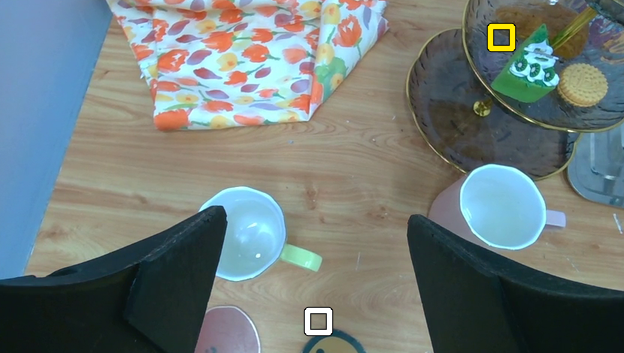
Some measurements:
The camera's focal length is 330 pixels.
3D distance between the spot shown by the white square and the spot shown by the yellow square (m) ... 0.365
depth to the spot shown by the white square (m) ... 0.371
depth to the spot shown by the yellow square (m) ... 0.330
